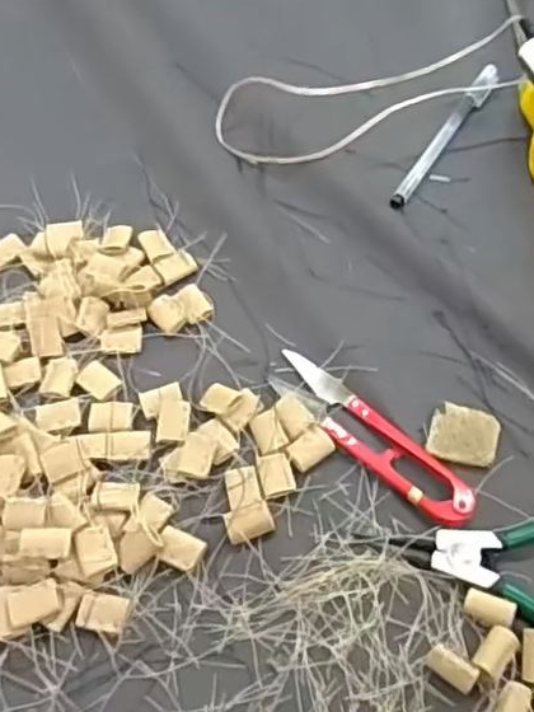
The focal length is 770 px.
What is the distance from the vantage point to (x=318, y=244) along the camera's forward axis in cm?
42.4

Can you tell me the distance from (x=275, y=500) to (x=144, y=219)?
0.600ft

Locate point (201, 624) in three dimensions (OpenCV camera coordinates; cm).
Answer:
(-2.6, 11.1, 32.4)

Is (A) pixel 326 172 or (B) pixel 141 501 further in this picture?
(A) pixel 326 172

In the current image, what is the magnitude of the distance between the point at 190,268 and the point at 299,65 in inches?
6.93

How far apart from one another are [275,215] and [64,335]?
0.132 metres

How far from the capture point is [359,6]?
0.536m

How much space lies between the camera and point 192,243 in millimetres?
428

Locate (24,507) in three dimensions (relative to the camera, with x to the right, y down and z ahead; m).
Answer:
(-0.102, 0.065, 0.341)

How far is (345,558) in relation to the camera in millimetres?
333

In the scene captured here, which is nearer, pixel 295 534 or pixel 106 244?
pixel 295 534

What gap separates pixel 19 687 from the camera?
31.5cm

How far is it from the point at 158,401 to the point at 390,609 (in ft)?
0.472

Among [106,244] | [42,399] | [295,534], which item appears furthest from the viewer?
[106,244]

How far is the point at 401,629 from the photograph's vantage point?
31.9 cm

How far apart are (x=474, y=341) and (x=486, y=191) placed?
0.109m

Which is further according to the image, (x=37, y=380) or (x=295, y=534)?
(x=37, y=380)

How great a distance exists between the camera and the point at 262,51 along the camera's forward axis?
50.6 cm

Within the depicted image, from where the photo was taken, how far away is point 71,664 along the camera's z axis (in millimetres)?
320

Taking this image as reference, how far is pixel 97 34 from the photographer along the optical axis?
517 mm

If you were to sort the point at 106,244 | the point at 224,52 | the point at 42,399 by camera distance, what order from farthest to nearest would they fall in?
the point at 224,52 > the point at 106,244 > the point at 42,399

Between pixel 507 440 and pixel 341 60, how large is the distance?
281 millimetres

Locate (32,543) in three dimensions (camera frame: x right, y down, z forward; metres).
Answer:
(-0.095, 0.077, 0.328)
